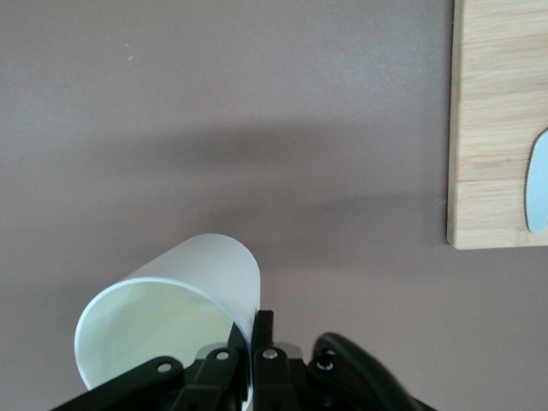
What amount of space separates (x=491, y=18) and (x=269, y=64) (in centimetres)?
14.9

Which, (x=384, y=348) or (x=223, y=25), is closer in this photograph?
(x=223, y=25)

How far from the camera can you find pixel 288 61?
244 mm

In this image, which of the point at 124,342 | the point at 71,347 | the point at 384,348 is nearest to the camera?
the point at 124,342

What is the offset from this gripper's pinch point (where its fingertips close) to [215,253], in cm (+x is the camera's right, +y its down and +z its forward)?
(-2.0, -3.6, 0.4)

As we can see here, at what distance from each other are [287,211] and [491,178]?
155mm

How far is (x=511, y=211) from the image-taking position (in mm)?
244

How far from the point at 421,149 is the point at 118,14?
0.823 ft

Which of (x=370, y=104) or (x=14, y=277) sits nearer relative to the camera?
(x=370, y=104)

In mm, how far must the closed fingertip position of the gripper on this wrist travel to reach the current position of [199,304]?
54

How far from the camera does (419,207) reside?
265 mm

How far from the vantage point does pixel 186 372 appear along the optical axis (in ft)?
0.375

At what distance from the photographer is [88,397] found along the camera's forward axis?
95 millimetres

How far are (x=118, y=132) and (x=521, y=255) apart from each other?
1.133 feet

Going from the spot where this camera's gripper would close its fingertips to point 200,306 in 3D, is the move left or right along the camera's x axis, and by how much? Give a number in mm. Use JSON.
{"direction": "left", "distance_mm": 35}

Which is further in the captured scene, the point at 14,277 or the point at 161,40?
the point at 14,277

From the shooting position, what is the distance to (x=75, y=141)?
0.912 ft

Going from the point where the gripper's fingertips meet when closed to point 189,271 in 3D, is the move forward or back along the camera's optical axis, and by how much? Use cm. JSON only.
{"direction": "back", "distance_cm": 2.6}

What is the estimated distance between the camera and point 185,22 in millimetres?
244

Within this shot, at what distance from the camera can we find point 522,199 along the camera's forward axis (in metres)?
0.241

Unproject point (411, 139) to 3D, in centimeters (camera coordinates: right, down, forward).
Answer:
(10.3, -5.2, 25.1)

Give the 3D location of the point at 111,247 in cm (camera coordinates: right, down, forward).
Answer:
(-15.1, 3.7, 30.3)

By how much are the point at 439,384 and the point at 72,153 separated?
392mm

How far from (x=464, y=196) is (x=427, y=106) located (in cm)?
7.2

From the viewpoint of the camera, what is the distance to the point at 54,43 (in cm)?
25.7

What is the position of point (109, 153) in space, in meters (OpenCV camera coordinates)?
(-0.141, -0.045, 0.278)

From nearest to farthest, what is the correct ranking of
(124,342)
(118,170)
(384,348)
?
1. (124,342)
2. (118,170)
3. (384,348)
